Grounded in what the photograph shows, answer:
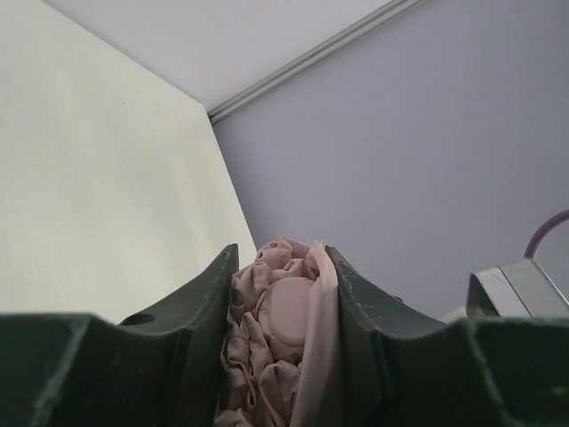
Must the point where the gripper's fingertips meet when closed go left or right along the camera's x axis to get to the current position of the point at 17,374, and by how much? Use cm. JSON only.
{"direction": "left", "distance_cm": 2.3}

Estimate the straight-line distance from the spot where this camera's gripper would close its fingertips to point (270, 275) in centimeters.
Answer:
3.4

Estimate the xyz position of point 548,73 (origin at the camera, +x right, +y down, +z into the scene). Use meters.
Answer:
(0.561, -0.307, 0.740)

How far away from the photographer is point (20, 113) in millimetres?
399

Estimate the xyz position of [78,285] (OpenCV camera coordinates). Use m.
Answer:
(-0.227, 0.075, 0.375)

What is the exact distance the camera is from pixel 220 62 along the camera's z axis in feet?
2.633

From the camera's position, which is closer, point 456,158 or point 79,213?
point 79,213

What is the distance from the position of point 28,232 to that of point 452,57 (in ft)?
2.897

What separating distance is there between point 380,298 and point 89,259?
0.406 m

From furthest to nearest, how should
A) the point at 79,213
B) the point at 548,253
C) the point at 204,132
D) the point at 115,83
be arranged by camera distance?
the point at 204,132 > the point at 548,253 > the point at 115,83 > the point at 79,213

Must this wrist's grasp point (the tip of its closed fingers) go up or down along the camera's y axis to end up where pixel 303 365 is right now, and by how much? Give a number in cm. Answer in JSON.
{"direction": "down", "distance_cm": 2.1}

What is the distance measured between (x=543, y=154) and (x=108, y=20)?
884 mm

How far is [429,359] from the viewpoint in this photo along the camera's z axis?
0.105ft

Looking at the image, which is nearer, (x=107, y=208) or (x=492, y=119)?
(x=107, y=208)

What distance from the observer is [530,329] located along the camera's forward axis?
0.111 ft

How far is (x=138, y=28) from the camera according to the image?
2.064 feet

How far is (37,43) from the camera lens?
47.0 cm

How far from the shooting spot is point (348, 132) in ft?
2.849

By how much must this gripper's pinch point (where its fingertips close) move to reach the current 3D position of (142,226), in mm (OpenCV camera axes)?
(-210, -3, 358)

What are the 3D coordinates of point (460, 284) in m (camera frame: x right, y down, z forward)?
(0.379, 0.148, 0.753)

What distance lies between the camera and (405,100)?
0.830m

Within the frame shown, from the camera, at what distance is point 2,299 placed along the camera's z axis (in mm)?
303

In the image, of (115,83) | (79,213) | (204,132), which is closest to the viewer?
(79,213)

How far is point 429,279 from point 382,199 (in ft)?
0.689

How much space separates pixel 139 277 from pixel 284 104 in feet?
2.088

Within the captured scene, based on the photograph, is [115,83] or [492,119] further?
[492,119]

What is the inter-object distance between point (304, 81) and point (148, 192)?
555mm
